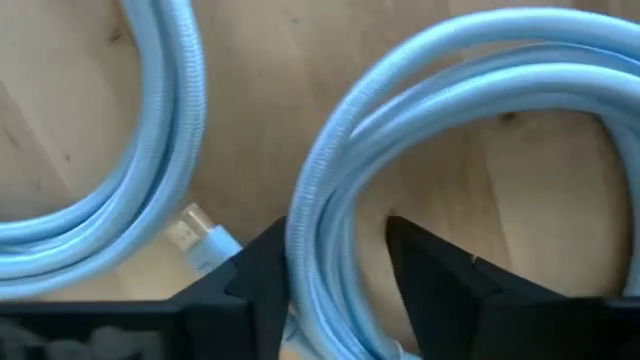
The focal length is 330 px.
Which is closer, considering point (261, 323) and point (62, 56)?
point (261, 323)

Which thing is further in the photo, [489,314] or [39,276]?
[39,276]

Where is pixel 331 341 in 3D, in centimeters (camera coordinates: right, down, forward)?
(0.4, 4.8, 9.6)

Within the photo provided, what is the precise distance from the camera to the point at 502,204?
104mm

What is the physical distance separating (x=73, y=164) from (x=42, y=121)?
1.5 cm

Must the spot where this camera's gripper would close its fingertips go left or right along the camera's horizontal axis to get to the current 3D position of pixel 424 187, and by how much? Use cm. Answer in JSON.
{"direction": "right", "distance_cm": 2.3}

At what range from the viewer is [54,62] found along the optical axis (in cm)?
9.5

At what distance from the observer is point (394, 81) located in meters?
0.080

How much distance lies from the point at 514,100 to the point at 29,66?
0.450ft

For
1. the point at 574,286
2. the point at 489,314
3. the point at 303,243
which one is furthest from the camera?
the point at 574,286

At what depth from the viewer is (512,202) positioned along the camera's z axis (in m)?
0.103

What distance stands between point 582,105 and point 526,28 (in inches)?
1.12

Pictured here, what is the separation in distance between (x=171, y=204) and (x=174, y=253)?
3.1 centimetres

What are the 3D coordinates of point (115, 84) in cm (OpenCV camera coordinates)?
(-6.0, -2.8, 9.6)

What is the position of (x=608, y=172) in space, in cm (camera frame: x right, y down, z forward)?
(8.9, -0.2, 10.0)

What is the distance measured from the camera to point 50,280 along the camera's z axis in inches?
3.86

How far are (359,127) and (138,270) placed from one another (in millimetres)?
94

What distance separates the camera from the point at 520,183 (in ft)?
0.333

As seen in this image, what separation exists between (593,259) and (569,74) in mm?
68

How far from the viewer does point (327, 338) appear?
95 mm

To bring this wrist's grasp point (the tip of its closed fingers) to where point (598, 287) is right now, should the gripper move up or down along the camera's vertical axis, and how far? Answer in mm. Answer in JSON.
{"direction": "down", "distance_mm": 18}

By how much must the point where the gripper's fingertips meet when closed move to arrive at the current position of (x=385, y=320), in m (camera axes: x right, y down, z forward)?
(0.013, 0.032, 0.008)

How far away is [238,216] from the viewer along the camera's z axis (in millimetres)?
108

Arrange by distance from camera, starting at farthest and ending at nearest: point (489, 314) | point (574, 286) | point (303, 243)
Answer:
point (574, 286) > point (303, 243) > point (489, 314)

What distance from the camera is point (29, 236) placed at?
0.100m

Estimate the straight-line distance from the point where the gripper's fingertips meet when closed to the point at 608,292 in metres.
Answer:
0.092
